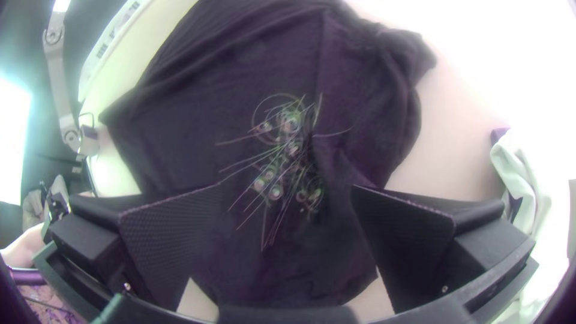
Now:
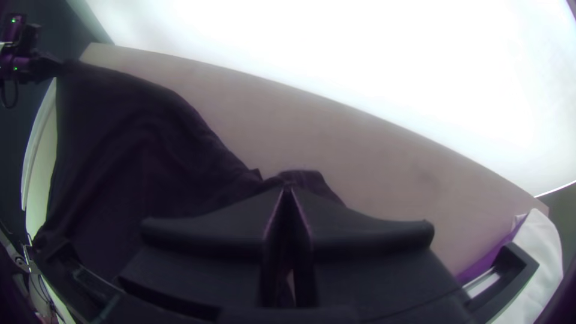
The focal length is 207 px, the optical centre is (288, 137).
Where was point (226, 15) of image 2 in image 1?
out of view
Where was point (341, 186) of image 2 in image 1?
[441, 56]
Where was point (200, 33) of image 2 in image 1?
out of view
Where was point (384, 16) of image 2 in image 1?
out of view
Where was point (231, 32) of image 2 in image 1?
out of view
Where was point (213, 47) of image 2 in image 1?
out of view
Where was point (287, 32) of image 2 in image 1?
out of view
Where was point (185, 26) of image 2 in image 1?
out of view
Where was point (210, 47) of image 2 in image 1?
out of view
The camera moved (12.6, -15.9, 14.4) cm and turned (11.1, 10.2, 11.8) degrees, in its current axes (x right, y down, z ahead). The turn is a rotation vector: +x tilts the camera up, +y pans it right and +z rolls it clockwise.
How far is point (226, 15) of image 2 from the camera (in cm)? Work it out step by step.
Match in image 1: out of view, so can't triangulate
Depth ≈ 27.2 cm
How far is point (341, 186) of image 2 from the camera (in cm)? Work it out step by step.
Match in image 1: (441, 56)
Lens distortion: too large to triangulate
Depth ≈ 16.2 cm
